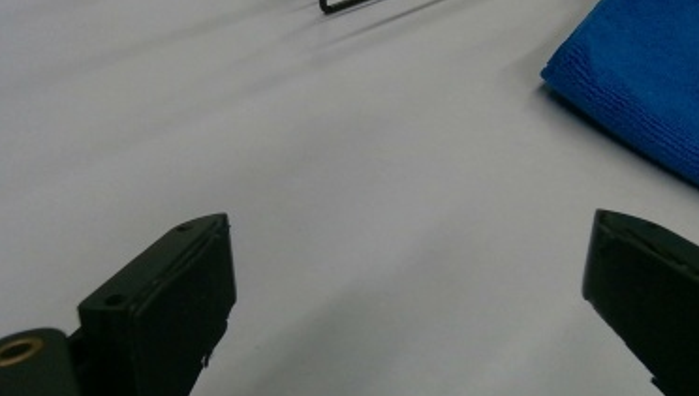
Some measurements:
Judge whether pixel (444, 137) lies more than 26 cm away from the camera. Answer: no
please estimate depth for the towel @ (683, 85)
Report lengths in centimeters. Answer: approximately 20.1 cm
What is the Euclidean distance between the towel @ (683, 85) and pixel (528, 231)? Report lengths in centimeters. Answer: approximately 12.7 cm
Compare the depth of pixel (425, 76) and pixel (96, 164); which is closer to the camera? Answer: pixel (96, 164)
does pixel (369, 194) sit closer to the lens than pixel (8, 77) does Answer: yes
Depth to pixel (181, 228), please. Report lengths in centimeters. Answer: approximately 8.8 cm
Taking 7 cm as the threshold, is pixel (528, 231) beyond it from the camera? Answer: yes
